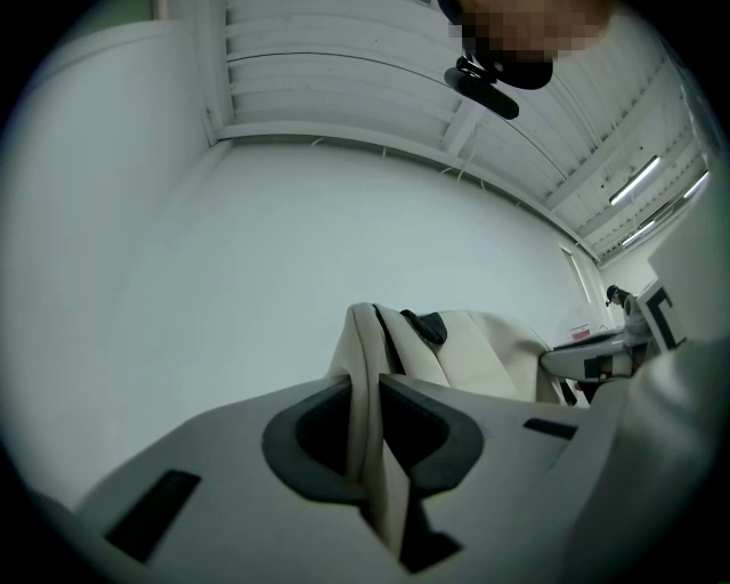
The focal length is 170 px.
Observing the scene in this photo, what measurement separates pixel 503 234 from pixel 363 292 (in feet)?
4.280

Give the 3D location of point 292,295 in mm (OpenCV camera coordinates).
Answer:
(-260, 13, 590)

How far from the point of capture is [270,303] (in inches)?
22.06

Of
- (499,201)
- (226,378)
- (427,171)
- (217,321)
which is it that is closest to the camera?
(226,378)

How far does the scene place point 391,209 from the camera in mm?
898

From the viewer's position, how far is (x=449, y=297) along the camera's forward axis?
0.743 meters

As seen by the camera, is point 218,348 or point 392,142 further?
point 392,142

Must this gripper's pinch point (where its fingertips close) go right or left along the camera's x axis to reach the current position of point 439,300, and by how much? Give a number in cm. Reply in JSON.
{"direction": "right", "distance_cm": 32.0}

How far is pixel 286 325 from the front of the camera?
54.6 cm

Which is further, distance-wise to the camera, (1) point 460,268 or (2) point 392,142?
(2) point 392,142

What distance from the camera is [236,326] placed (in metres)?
0.501

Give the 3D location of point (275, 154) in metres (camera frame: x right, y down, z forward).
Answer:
(-0.625, -0.962, 0.930)

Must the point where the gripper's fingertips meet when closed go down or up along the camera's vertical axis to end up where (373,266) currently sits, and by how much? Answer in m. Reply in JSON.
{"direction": "up", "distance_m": 0.162}

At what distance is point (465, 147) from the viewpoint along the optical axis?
1.137 m

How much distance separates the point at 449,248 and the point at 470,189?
956 mm

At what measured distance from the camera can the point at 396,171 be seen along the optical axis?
109.8 cm

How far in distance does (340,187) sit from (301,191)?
21.9 centimetres

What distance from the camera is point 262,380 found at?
0.460 meters

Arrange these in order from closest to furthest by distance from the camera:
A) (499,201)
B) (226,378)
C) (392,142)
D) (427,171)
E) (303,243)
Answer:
1. (226,378)
2. (303,243)
3. (392,142)
4. (427,171)
5. (499,201)

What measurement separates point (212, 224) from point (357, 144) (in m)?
1.207

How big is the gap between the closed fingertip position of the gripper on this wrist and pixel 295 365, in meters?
0.489

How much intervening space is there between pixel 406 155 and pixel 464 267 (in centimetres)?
111.9

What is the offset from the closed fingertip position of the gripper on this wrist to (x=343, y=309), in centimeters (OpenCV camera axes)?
(-8.5, 0.9, 50.3)

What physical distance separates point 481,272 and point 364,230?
0.696 meters

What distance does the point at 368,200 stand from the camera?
2.917 feet

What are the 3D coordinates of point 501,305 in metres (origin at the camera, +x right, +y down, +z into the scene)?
(0.754, 0.071, 0.809)
